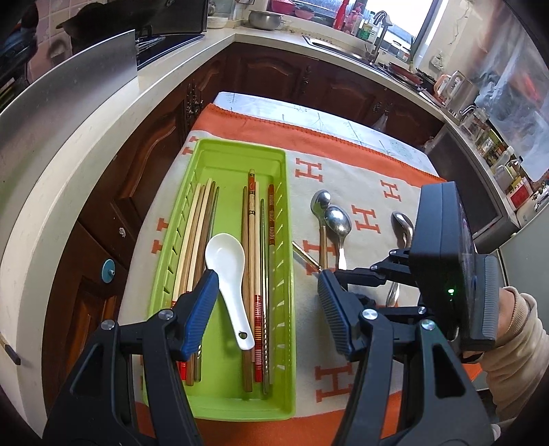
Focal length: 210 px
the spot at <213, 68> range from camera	552 millimeters.
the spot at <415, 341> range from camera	56 millimeters.
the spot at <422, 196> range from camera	107 millimeters.
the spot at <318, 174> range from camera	331 millimeters.
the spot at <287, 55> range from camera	653 millimeters.
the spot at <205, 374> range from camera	149 millimeters.
